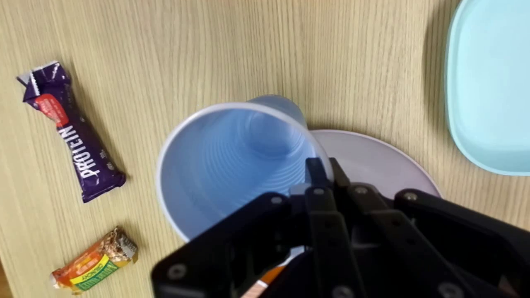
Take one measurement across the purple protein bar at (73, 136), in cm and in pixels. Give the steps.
Actual span ≈ 14.4 cm
Endpoints: (34, 68), (105, 192)
Apparent span = sqrt((105 - 34)^2 + (192 - 68)^2) = 143 px
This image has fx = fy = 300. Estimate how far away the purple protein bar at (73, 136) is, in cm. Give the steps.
Distance from the camera = focal length * actual span / apparent span = 300 * 14.4 / 143 = 30.2 cm
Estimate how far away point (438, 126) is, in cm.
29.9
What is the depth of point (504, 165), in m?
0.293
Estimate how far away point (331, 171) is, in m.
0.147
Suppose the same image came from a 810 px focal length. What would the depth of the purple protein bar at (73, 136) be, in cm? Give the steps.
Distance from the camera = focal length * actual span / apparent span = 810 * 14.4 / 143 = 81.6 cm
